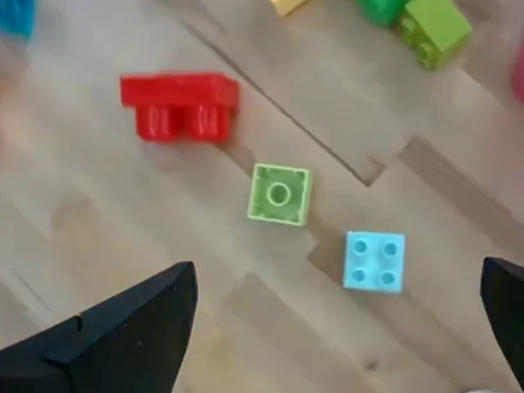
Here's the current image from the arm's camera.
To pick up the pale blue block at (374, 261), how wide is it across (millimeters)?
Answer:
Close to 33 mm.
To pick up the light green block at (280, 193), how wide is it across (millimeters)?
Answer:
Close to 34 mm.
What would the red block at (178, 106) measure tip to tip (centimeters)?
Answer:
Roughly 6.4 cm.
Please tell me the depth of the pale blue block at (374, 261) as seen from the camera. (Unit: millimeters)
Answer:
About 225 mm from the camera.
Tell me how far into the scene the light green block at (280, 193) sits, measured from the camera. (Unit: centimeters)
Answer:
Looks like 23.4 cm.
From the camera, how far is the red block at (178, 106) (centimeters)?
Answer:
The depth is 23.4 cm.
